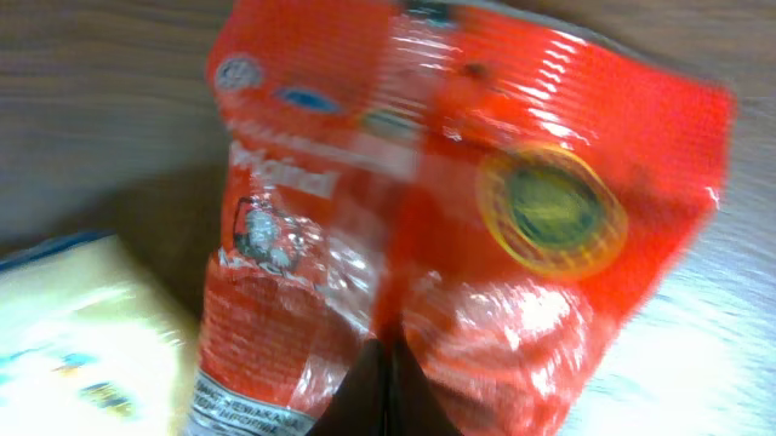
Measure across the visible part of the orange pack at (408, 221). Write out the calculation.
Real size ~ 12.9 cm
Endpoints: (223, 211), (689, 238)
Size in pixels = sqrt((689 - 223)**2 + (238 - 211)**2) = 467 px
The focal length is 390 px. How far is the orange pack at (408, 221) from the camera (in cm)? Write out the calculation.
Distance = focal length * real size / size in pixels = 390 * 12.9 / 467 = 10.8 cm
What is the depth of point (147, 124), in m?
0.121
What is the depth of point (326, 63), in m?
0.109
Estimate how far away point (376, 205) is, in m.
0.111
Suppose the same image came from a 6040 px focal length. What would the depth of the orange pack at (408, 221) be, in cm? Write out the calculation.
Distance = focal length * real size / size in pixels = 6040 * 12.9 / 467 = 166.8 cm
